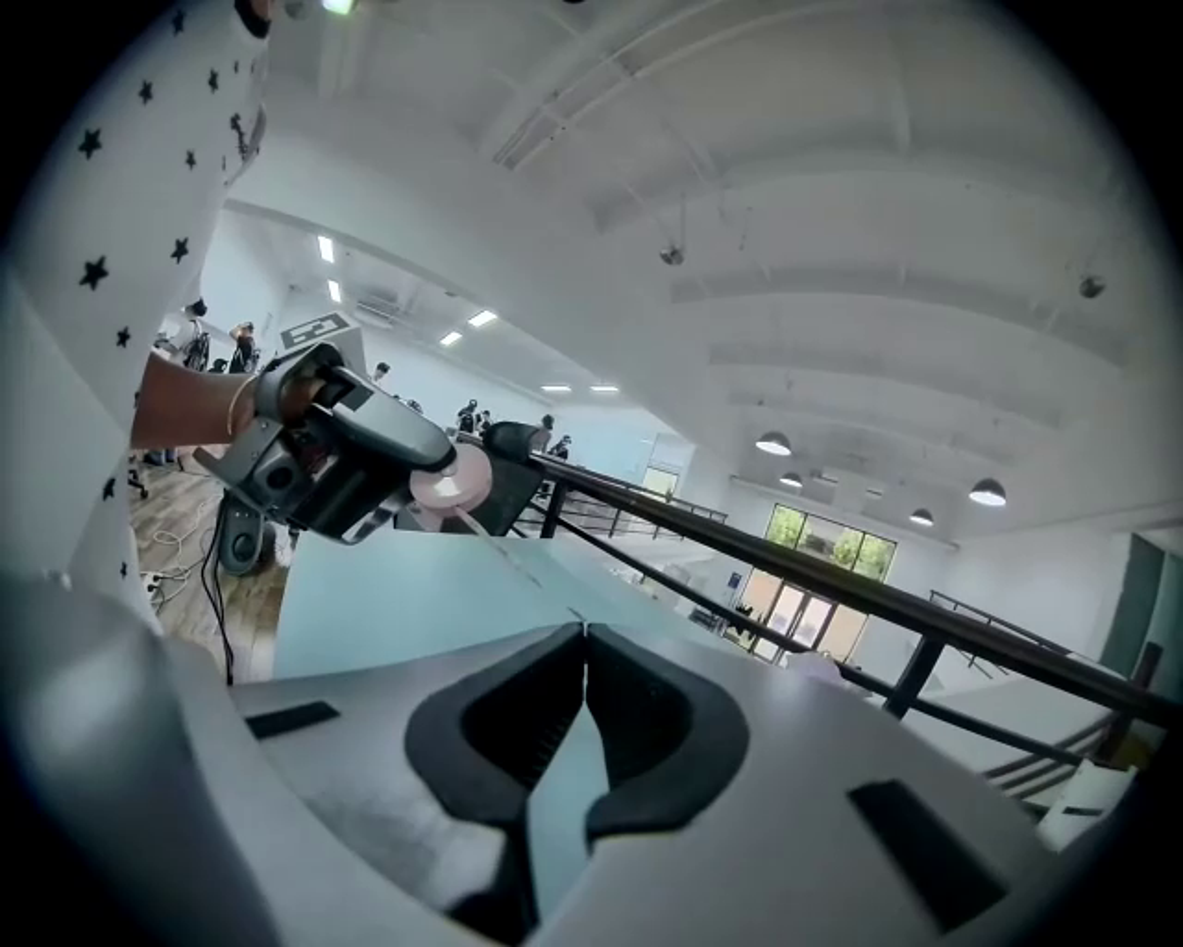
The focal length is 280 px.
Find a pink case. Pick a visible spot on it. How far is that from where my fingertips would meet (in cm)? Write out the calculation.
Where the fingertips would meet: at (573, 615), depth: about 10.7 cm
Pink case: at (450, 487), depth: about 15.1 cm
Forward = object depth - fingertip depth = 15.1 - 10.7 = 4.4 cm
Right of the fingertips: about -7.4 cm
Down from the fingertips: about -5.1 cm
Distance = sqrt(forward^2 + right^2 + down^2) = sqrt(4.4^2 + (-7.4)^2 + (-5.1)^2) = 10.0 cm
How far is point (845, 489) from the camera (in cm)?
461.4
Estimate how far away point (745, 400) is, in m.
4.868
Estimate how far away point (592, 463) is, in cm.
590.4
